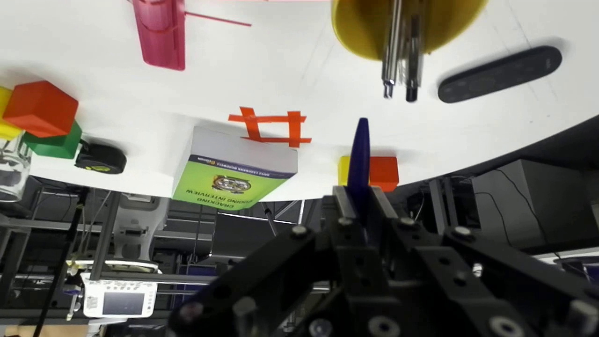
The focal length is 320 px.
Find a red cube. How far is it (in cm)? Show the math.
Location: (40, 110)
Opposite edges: (30, 133), (54, 85)
Apparent size = √((54 − 30)² + (133 − 85)²) = 54 px
Physical size ≈ 6.7 cm
Depth = focal length × physical size / apparent size = 320 × 6.7 / 54 = 39.7 cm
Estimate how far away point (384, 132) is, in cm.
48.8
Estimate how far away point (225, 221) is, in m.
1.937
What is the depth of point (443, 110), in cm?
43.1
